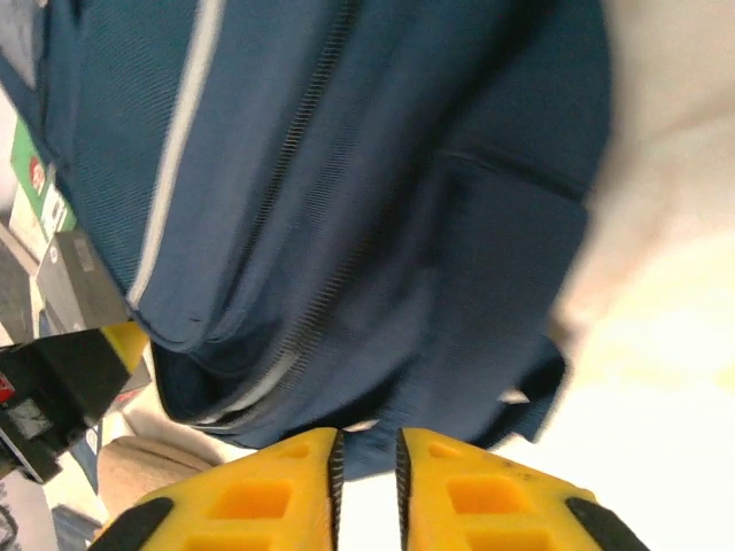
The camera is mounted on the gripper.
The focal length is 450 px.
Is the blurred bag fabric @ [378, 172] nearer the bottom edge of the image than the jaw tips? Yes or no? No.
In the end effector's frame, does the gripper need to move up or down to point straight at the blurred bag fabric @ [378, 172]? Up.
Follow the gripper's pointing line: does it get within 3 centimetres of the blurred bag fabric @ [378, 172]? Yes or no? No.
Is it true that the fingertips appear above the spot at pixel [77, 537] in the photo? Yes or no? Yes.
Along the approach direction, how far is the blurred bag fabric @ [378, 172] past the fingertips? Approx. 2.1 inches.
